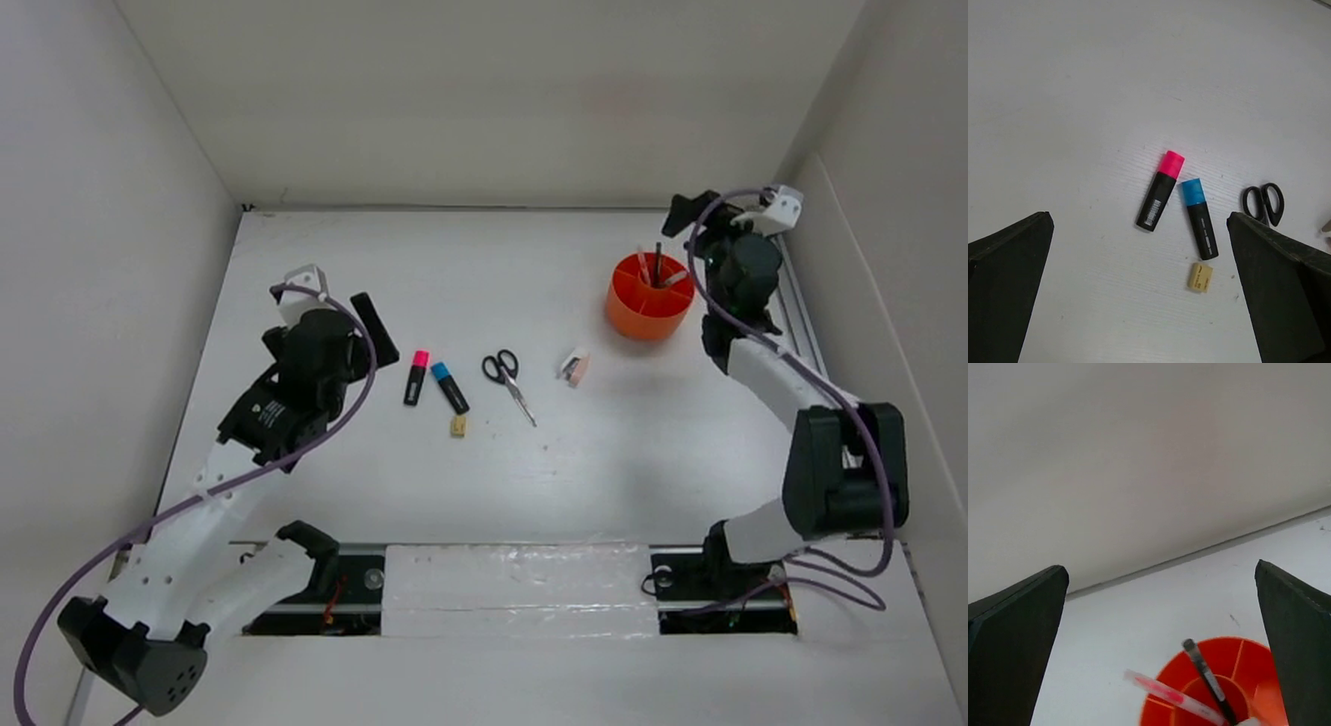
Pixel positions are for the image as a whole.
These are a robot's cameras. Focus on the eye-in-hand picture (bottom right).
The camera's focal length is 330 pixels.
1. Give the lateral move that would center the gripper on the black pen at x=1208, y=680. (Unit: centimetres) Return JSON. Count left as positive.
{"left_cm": -3.4}
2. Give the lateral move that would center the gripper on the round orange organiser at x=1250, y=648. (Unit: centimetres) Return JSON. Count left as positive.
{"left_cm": -7.6}
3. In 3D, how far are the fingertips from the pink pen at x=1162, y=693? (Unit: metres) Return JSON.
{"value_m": 0.143}
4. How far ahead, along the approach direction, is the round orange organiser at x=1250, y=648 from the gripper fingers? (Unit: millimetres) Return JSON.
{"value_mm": 26}
